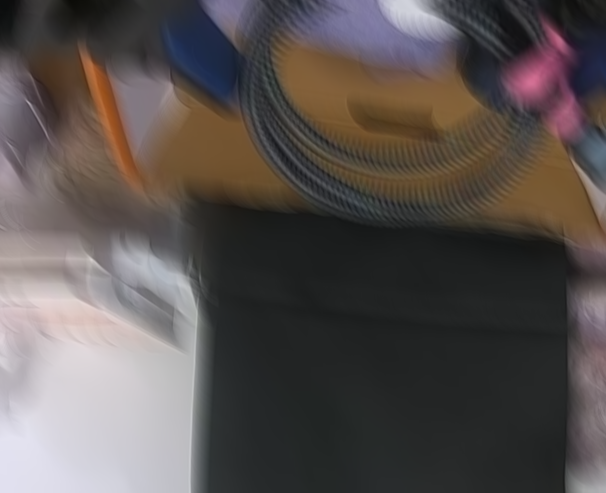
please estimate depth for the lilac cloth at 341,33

About 27.4 cm.

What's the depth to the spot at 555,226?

About 34.9 cm.

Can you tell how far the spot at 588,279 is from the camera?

About 38.6 cm.

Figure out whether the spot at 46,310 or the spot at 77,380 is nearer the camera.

The spot at 46,310.

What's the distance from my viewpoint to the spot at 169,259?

About 31.7 cm.

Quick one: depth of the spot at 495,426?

About 32.9 cm.

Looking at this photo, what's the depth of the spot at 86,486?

About 37.4 cm.

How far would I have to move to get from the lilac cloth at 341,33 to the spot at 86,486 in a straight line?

About 36.2 cm.

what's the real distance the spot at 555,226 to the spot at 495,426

About 14.2 cm.

